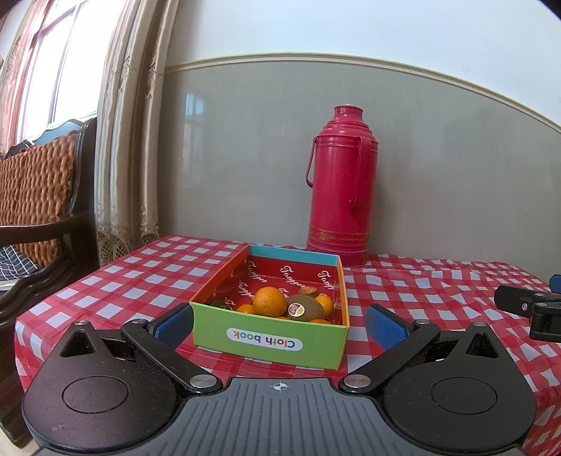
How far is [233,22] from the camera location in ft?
1.970

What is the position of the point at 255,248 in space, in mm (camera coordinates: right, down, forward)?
(-44, 12, 471)

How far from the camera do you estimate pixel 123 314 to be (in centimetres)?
30.1

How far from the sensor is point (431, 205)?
0.635 metres

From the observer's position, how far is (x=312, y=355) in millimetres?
242

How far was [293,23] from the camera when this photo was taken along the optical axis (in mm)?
578

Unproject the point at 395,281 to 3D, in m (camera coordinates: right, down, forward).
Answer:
(0.230, 0.079, 0.482)

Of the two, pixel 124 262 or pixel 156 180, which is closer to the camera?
pixel 124 262

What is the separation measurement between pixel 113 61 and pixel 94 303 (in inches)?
27.75

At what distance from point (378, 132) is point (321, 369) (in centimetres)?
60.1

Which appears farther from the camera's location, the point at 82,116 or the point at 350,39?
the point at 82,116

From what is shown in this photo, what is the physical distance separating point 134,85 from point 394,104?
0.722 meters

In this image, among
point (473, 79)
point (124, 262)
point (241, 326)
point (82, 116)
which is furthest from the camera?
point (82, 116)

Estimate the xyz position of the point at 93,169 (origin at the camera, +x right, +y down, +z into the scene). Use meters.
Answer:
(-0.599, -0.232, 0.661)

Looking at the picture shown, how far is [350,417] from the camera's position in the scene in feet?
0.156

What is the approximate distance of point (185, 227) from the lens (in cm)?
76.0

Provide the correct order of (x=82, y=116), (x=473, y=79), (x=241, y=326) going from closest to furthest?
(x=241, y=326), (x=473, y=79), (x=82, y=116)

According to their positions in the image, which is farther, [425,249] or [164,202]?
[164,202]

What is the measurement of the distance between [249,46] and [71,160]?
66.9 cm

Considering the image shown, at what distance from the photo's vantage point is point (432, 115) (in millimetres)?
576

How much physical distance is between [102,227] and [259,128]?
525mm

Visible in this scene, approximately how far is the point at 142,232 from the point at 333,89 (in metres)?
0.673

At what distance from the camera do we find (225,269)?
1.182ft
